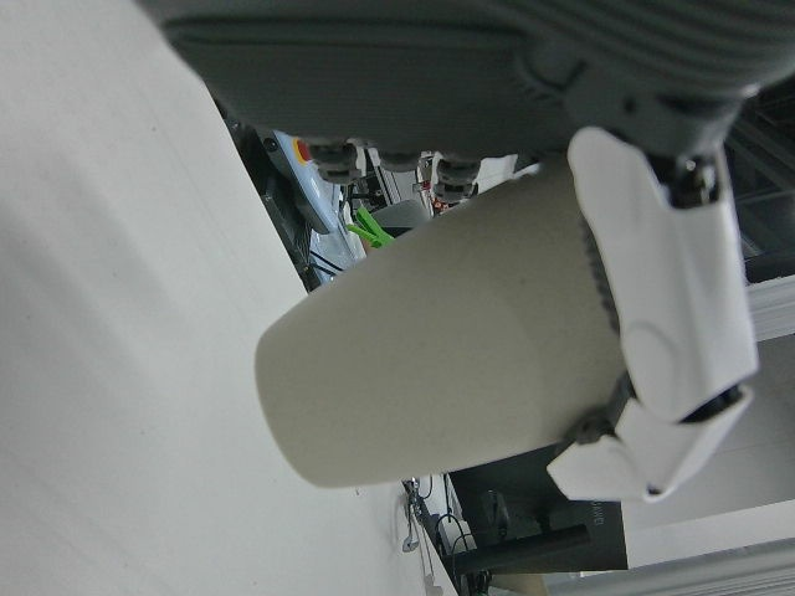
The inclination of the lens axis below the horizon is 10°.
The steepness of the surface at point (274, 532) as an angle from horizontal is 0°.
